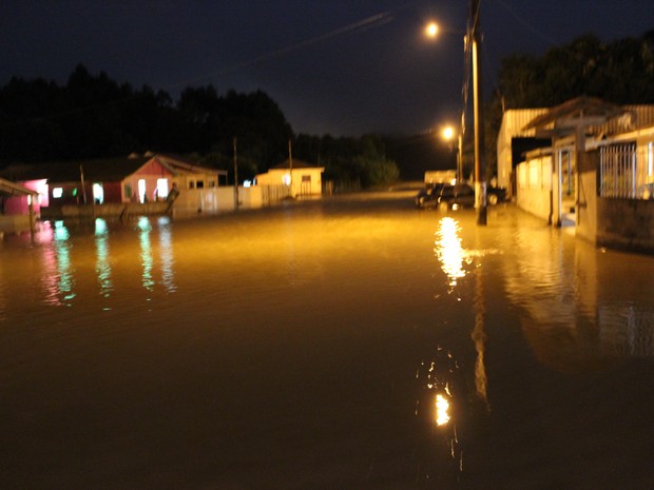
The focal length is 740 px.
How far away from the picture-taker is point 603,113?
75.8 feet

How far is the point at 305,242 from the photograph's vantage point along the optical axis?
73.9 ft

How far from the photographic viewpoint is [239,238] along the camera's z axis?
24984mm

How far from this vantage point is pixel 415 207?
139 feet

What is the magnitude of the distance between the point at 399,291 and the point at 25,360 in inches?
248

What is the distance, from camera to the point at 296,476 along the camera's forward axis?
506 cm

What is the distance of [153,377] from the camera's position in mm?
7688

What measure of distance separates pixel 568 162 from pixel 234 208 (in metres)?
28.8

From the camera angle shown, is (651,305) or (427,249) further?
(427,249)

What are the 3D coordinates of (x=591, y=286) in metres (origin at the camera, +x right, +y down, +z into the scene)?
(4.43, 0.69, 12.46)

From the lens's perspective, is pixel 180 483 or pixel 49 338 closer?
pixel 180 483

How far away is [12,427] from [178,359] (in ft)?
7.79

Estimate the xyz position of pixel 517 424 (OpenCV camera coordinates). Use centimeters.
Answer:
(151, 143, 592)

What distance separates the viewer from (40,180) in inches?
2190

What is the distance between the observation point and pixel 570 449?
17.6 feet

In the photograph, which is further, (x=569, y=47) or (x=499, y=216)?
(x=569, y=47)

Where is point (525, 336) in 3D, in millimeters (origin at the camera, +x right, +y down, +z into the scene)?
(2404, 1109, 8992)

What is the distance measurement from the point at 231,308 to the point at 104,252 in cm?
1125

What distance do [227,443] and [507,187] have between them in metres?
43.7

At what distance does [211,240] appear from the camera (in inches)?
964

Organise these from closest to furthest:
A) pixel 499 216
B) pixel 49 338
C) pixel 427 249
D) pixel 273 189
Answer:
pixel 49 338 → pixel 427 249 → pixel 499 216 → pixel 273 189

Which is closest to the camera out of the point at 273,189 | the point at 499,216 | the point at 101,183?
the point at 499,216

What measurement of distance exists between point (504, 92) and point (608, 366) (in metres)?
57.3
